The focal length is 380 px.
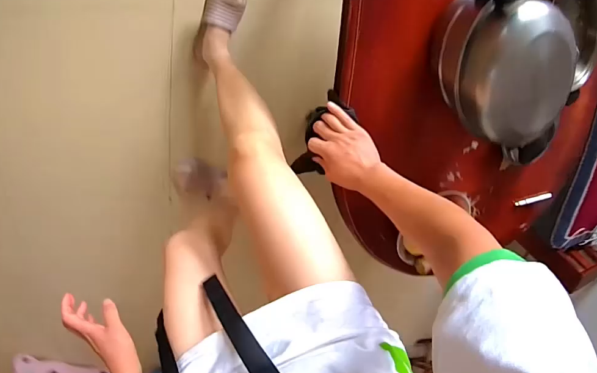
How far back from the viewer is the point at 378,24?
53.3cm

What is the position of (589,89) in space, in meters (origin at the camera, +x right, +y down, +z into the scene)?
(0.766, -0.195, 0.727)

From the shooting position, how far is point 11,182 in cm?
106.2

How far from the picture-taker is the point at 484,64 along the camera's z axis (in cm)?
46.5

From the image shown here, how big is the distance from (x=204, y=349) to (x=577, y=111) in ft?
3.141

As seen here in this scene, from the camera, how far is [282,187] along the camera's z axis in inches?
21.67

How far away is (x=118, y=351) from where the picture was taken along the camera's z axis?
42.4 centimetres

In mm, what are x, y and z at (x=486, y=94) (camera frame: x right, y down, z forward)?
(274, -118, 478)

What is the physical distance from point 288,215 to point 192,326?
0.819ft

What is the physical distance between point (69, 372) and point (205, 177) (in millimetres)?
1334

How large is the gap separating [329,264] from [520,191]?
62.9 cm

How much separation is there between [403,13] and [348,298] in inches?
16.95

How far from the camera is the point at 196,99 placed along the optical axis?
1.019 m

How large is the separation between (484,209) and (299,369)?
2.141ft

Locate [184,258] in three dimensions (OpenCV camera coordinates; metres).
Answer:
(-0.203, 0.136, 0.658)

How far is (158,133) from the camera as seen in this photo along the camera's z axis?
1040mm

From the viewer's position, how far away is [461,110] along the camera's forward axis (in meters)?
0.542

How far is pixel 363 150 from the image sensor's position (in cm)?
57.4
